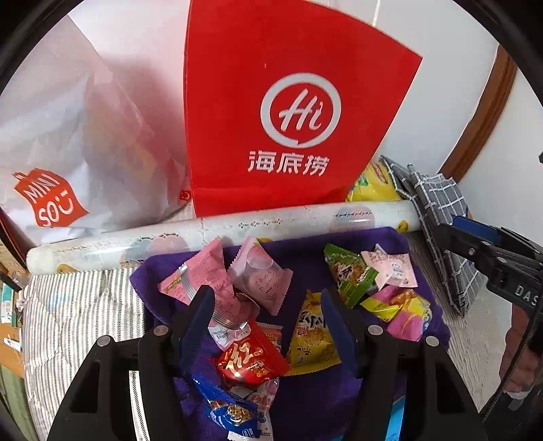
- Estimate the distance between the camera and the blue packet at column 231, row 410.
- approx. 11.0 cm
- Which has the larger depth value, the red packet at column 249, row 363 or the red paper bag at column 288, row 112?
- the red paper bag
- what depth is pixel column 346, row 334 at
- approx. 7.6 cm
